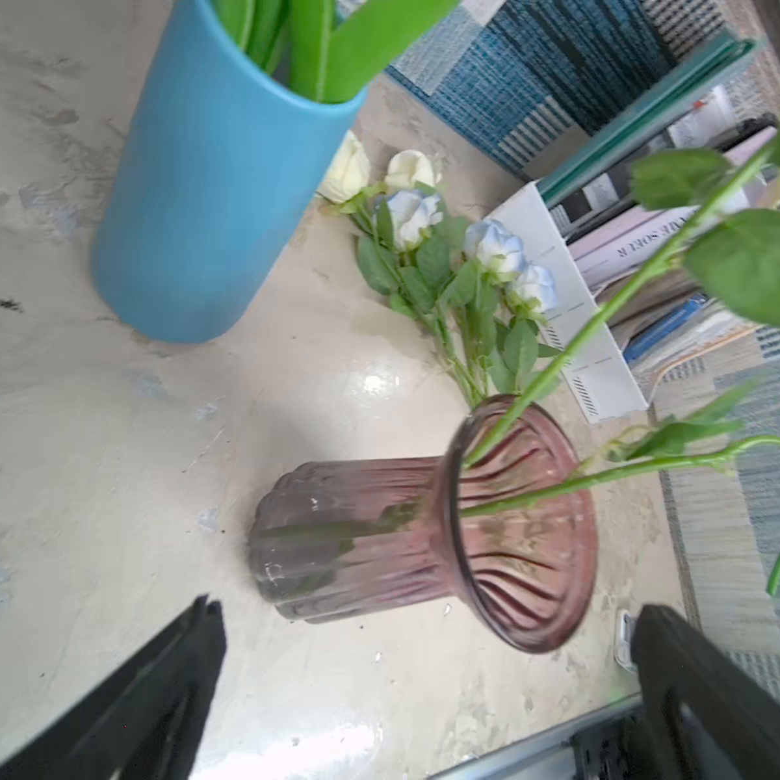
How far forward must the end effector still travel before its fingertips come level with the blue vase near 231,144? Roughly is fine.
5 in

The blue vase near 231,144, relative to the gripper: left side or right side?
Left

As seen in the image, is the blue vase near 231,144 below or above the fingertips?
Above

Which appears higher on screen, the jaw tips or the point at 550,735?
The jaw tips

